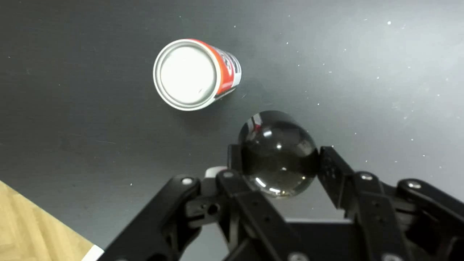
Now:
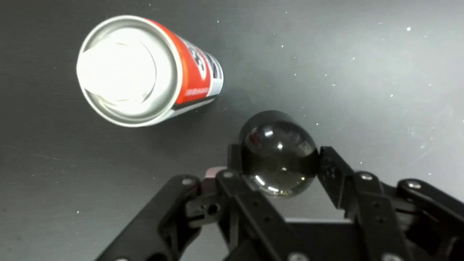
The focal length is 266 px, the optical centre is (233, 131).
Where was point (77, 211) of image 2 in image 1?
[131, 184]
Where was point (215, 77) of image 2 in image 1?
[236, 72]
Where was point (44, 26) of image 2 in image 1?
[97, 38]
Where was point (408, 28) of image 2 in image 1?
[388, 22]
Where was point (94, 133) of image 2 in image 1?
[140, 121]
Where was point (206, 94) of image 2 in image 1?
[231, 86]
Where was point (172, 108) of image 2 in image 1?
[214, 98]
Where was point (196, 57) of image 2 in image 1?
[225, 60]
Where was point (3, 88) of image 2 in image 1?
[68, 90]
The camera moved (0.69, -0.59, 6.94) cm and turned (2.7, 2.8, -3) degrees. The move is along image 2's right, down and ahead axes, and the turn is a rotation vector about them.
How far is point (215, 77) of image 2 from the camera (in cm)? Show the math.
In image 1: (236, 72)
Lens distortion: small
With the camera's turn undone = (236, 72) rotated by (-2.7, -2.8, 3) degrees = (226, 85)
Parallax in x = 226 − 215 = 11 px
Pixels from centre = 226 − 233 = -7 px
Depth = (focal length × move right − pixels from centre × move ahead) ÷ parallax = (266 × 0.69 − (-7) × 6.94) ÷ 11 = (183.54 − (-48.58)) ÷ 11 = 232.12 ÷ 11 = 21.1 cm
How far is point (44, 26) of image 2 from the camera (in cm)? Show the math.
In image 1: (97, 38)
Lens distortion: small
With the camera's turn undone = (97, 38) rotated by (-2.7, -2.8, 3) degrees = (87, 42)
Parallax in x = 87 − 44 = 43 px
Pixels from centre = 87 − 233 = -146 px
Depth = (focal length × move right − pixels from centre × move ahead) ÷ parallax = (266 × 0.69 − (-146) × 6.94) ÷ 43 = (183.54 − (-1013.24)) ÷ 43 = 1196.78 ÷ 43 = 27.8 cm
